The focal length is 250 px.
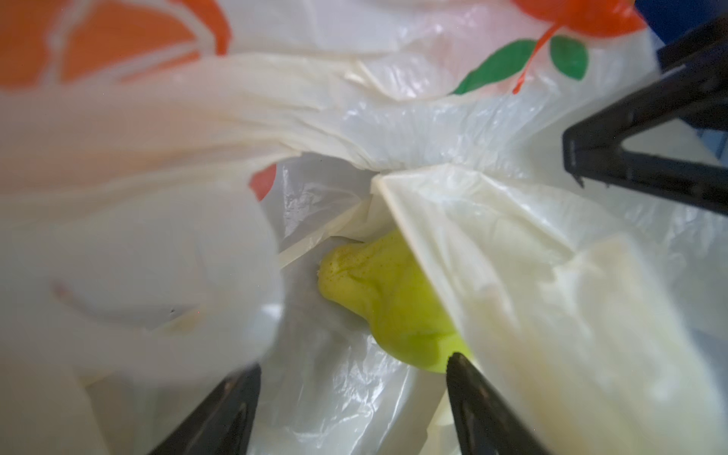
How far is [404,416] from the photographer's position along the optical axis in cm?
15.0

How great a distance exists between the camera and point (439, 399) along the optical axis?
0.156 metres

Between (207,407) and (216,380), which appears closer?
(207,407)

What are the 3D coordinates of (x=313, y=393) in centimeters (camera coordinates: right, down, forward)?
(-2.3, 8.9, 14.2)

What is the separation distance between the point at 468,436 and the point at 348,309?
86 mm

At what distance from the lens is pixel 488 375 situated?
145 millimetres

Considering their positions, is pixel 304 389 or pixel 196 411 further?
pixel 304 389

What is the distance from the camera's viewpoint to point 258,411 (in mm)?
135

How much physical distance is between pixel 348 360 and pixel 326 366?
0.013 metres

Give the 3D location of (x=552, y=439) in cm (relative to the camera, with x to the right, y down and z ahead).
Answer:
(11.1, 11.4, 14.4)

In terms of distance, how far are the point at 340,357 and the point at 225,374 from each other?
0.062 meters

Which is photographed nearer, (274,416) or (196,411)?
(196,411)

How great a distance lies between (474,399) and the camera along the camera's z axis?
0.074 m

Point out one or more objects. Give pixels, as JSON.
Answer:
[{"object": "yellow-green fruit", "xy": [393, 300]}]

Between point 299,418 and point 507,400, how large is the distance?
11.6 cm

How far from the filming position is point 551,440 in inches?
5.65

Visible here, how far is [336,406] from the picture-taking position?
144mm

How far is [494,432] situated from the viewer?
0.214ft
